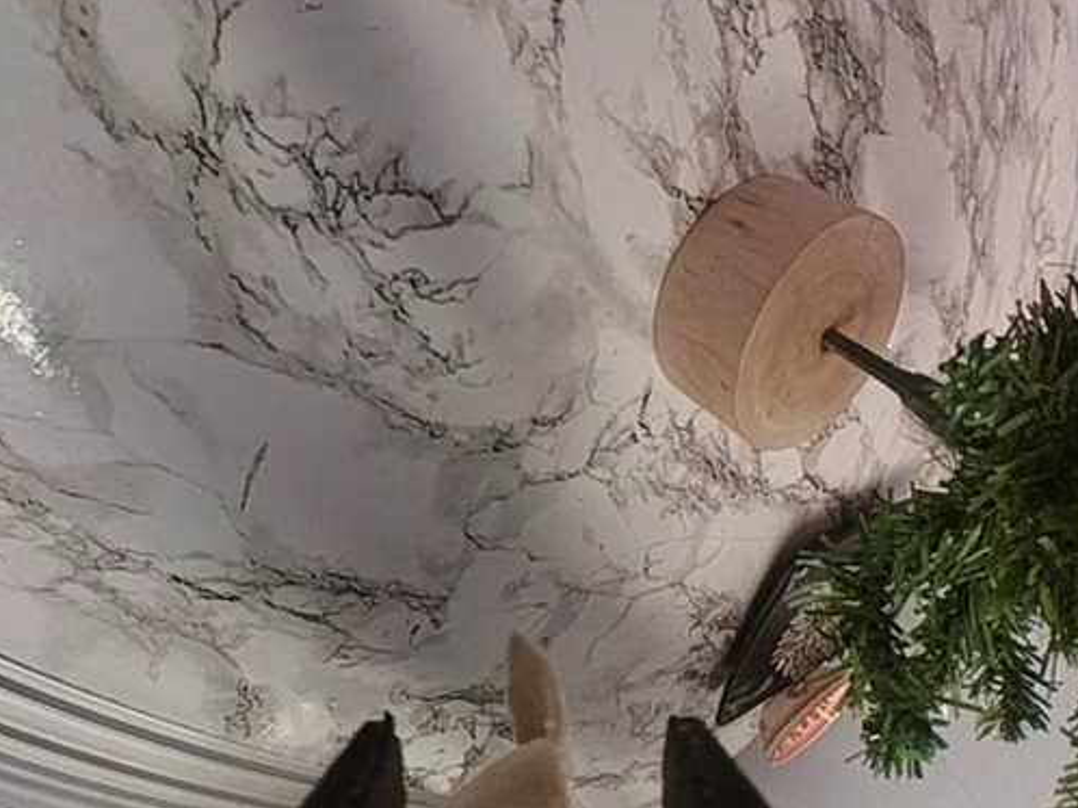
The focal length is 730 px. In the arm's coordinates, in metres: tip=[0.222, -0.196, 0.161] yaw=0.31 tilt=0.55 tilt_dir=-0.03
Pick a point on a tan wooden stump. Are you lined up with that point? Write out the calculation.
Tan wooden stump: pixel (784, 263)
Where the gripper would land: (264, 299)
Offset right in the image ≈ 0.168 m
Offset up in the image ≈ -0.014 m (measured in the arm's xy plane; from this camera angle, the point appears above the landing spot)
Image right, in the arm's axes = (cos(yaw), sin(yaw)) = (cos(0.31), sin(0.31)) = (0.952, 0.305)
Image up, in the arm's axes = (-sin(yaw), cos(yaw)) = (-0.305, 0.952)
Move = offset right × image right + offset up × image up = 0.168 × (0.952, 0.305) + (-0.014) × (-0.305, 0.952) = (0.164, 0.038) m
Target = tip + move = (0.222, -0.196) + (0.164, 0.038) = (0.386, -0.158) m
Length of the move = √(0.164² + 0.038²) = 0.168 m
Lined up (within 0.02 m)? 0.168 ≥ 0.02, so no
